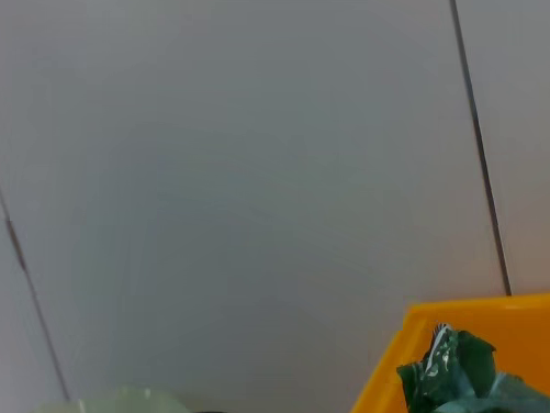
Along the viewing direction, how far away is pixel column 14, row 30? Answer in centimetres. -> It's about 51.2 cm away.
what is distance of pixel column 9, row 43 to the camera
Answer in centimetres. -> Looks like 51.9 cm.
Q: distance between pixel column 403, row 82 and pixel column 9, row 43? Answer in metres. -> The distance is about 0.314 m.
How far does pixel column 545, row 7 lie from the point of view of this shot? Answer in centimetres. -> I'd say 33.2 cm.
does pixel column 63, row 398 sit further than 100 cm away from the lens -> No.
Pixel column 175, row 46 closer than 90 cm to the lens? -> Yes.
